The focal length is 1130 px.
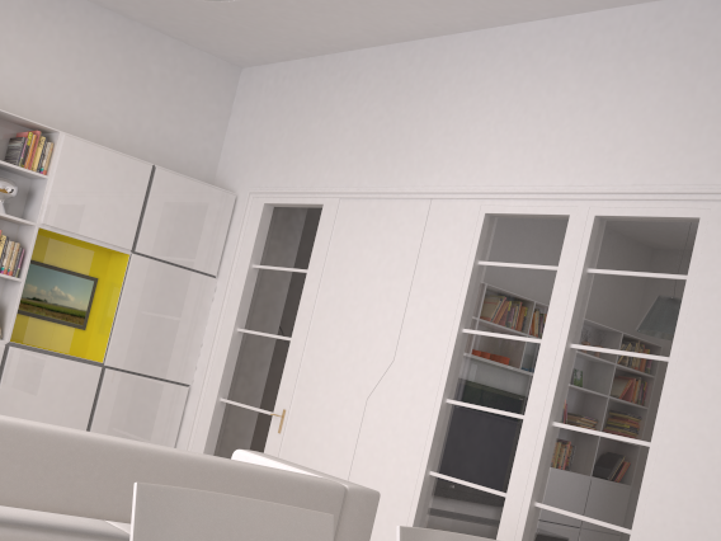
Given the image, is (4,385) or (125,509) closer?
(125,509)

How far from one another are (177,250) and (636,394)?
3.80 meters

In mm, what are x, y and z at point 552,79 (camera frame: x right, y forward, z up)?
(1042, 6323, 1041)

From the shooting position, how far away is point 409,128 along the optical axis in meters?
7.12

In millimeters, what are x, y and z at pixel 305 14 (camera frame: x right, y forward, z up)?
(-358, 7263, 1635)

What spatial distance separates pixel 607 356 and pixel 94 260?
3.94 metres

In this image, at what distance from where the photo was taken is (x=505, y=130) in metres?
6.49

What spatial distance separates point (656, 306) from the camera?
5502 millimetres

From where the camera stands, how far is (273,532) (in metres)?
2.20

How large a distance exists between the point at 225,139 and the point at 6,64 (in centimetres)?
184

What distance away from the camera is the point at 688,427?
5.16 meters

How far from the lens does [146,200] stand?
26.0 feet

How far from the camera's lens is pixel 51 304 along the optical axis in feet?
25.6

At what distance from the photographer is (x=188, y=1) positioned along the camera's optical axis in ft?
24.6

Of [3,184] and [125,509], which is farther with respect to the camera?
[3,184]

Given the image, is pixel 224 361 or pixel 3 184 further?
pixel 224 361

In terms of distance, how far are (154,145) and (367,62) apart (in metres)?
1.80

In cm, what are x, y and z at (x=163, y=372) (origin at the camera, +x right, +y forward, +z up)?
(-143, 807, -74)

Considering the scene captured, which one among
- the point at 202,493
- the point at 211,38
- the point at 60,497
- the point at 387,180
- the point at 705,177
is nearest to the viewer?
the point at 202,493

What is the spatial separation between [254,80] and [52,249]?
2.07m

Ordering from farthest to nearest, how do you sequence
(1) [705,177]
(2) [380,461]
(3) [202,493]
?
(2) [380,461] → (1) [705,177] → (3) [202,493]

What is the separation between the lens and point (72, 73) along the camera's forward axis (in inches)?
311

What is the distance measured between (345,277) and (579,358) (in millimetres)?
1927
